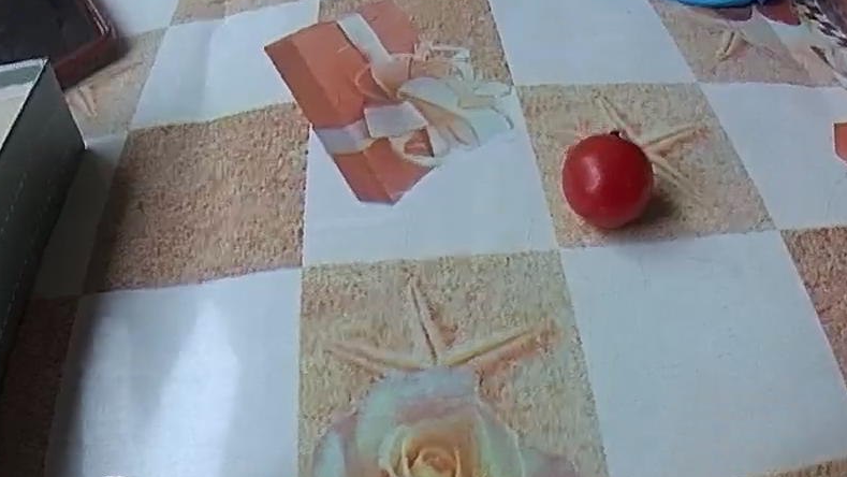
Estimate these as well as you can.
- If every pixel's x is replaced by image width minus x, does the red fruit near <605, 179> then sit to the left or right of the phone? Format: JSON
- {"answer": "left"}
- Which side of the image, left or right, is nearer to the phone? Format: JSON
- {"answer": "left"}
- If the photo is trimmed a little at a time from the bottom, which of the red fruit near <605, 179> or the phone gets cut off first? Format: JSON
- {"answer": "the red fruit"}
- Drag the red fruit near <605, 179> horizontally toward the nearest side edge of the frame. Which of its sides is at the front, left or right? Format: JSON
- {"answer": "right"}
